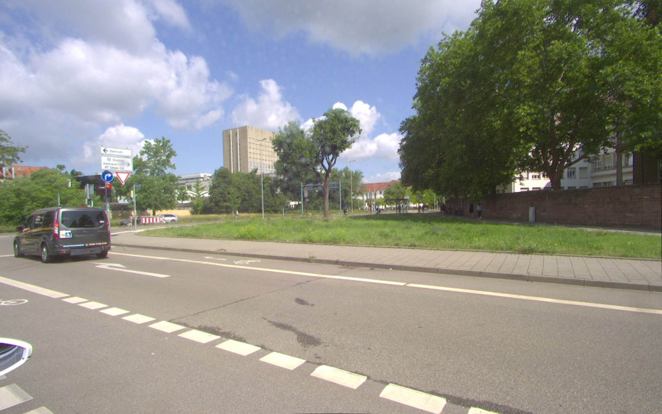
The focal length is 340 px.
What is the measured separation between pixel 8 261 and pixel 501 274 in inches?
600

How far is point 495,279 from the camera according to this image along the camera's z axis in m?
7.74

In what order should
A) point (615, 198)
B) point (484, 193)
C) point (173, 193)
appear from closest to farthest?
1. point (615, 198)
2. point (484, 193)
3. point (173, 193)

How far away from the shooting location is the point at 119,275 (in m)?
8.57

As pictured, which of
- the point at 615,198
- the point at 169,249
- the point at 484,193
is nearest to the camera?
the point at 169,249

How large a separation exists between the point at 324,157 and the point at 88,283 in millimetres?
27160

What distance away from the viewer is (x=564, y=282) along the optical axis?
7.17 meters

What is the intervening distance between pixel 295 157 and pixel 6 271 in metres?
24.3

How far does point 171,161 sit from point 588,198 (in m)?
64.4

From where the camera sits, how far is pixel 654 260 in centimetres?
858

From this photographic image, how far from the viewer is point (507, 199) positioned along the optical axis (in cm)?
3042

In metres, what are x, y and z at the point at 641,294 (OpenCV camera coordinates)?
(5.78, 1.45, 6.32)

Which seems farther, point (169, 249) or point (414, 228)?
point (414, 228)

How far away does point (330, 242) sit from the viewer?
13.9 m

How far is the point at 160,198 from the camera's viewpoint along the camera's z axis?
53970 mm

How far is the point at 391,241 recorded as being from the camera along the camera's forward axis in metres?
13.8

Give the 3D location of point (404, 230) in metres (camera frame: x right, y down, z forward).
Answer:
(4.13, 0.95, 19.08)

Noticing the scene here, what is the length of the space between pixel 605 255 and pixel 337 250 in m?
7.95

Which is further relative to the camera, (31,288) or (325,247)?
(325,247)

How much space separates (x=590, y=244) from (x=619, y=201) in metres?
10.6

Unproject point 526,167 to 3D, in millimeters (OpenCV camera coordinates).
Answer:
(17821, -4049, 30907)

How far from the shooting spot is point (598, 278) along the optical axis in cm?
714

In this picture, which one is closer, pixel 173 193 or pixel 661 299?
pixel 661 299
